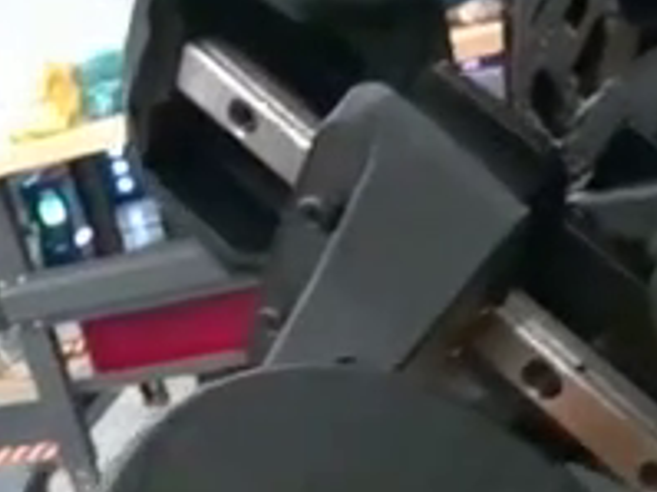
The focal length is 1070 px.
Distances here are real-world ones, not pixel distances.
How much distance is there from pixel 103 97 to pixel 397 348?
2.175 meters

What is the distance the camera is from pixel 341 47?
0.157 metres

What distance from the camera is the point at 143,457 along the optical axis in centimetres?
8.2

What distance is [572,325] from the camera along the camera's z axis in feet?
0.492

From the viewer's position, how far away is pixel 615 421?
5.61 inches

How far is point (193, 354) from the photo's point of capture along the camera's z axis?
2.385 metres

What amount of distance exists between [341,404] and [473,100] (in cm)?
6.9

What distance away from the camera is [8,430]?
3306 millimetres

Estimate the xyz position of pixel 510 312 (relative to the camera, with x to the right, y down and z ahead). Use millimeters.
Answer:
(24, 9, 148)

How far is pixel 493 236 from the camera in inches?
5.10

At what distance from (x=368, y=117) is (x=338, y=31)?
0.070 feet

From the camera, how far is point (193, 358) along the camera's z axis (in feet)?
7.832

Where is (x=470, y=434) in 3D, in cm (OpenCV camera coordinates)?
(1.2, 1.6, 9.0)

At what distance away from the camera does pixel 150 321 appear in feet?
7.821

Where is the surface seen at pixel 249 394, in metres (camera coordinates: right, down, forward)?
(-0.007, 0.012, 0.088)
